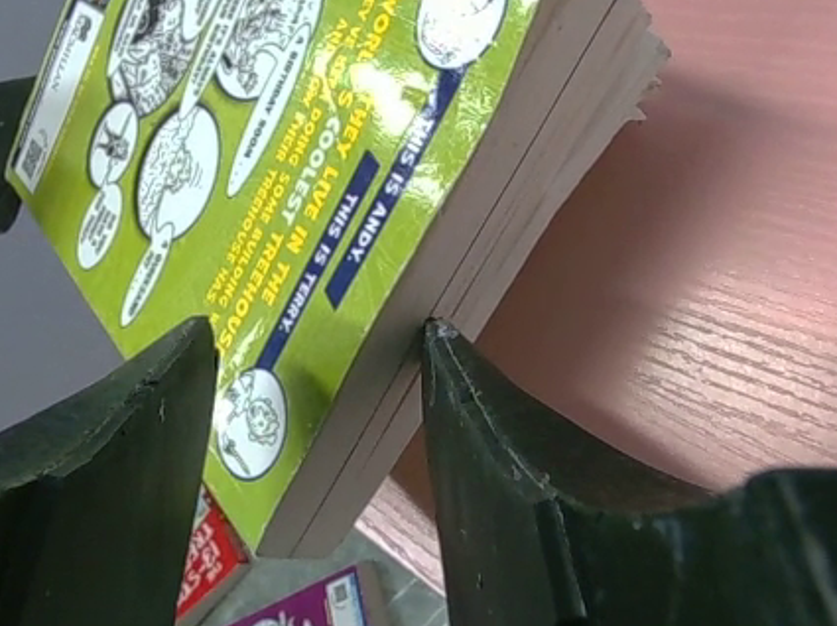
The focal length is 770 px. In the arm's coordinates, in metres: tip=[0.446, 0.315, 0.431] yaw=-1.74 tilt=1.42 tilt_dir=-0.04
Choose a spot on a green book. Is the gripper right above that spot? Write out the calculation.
Green book: pixel (323, 97)
Going straight down, the gripper lands at: (314, 338)
Gap right in the image ≈ 0.010 m
Gap up in the image ≈ 0.047 m
Image right, in the arm's axes = (cos(yaw), sin(yaw)) = (cos(-1.74), sin(-1.74)) = (-0.168, -0.986)
Image up, in the arm's axes = (-sin(yaw), cos(yaw)) = (0.986, -0.168)
Move = gap right · image right + gap up · image up = 0.010 · (-0.168, -0.986) + 0.047 · (0.986, -0.168) = (0.045, -0.018) m
Target = tip + move = (0.446, 0.315) + (0.045, -0.018) = (0.491, 0.297) m
Length of the move = √(0.045² + (-0.018)²) = 0.048 m
Lined up (within 0.02 m)? 0.048 ≥ 0.02, so no
